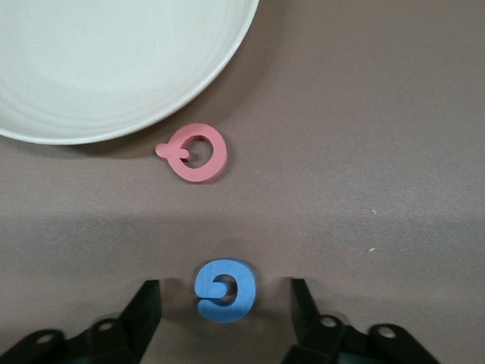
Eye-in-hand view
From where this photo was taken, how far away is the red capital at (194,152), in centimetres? Somewhere near 16.7 centimetres.
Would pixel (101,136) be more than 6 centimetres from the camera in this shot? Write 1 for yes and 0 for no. 1
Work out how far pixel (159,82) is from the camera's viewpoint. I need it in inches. 6.7 inches from the camera.
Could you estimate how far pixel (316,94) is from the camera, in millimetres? Estimated at 169 millimetres.
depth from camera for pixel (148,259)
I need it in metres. About 0.159 metres.
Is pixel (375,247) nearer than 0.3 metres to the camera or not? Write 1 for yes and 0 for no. 1
